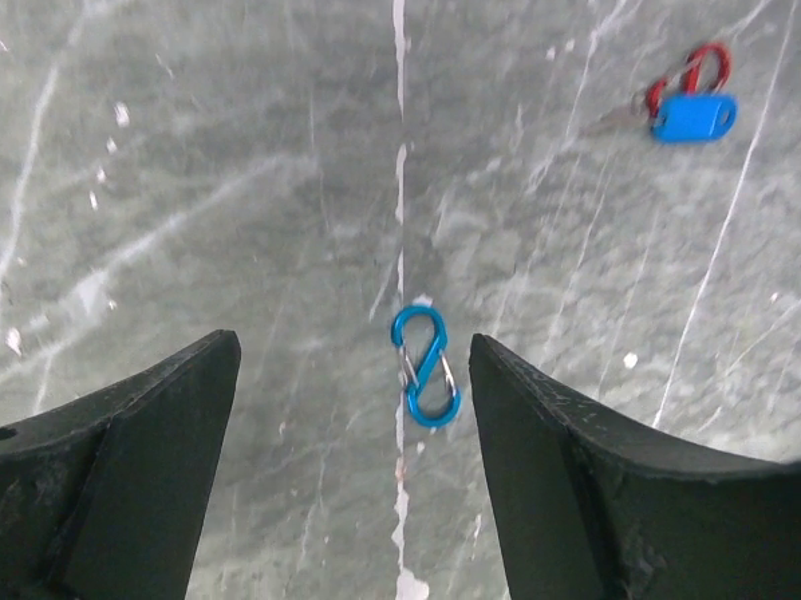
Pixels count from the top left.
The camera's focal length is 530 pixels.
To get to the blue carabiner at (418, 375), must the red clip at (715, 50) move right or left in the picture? left
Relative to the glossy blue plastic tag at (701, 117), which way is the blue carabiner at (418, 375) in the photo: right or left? left
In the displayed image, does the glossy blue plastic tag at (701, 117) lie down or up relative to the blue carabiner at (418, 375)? up
